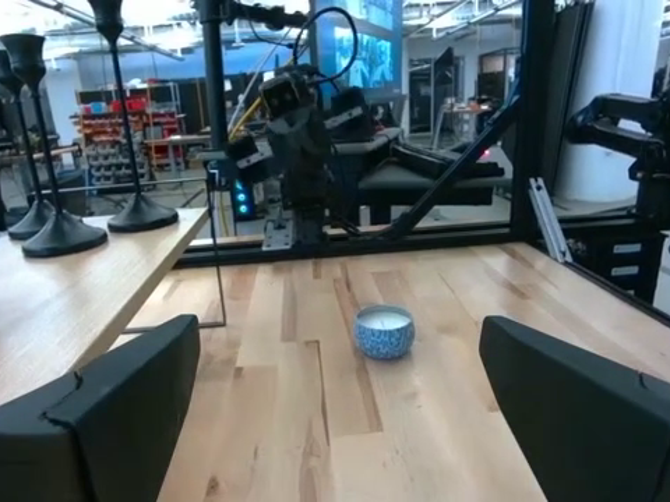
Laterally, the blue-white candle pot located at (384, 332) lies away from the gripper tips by seven centimetres to the right.
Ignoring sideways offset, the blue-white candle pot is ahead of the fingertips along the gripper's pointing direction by thirty-one centimetres.
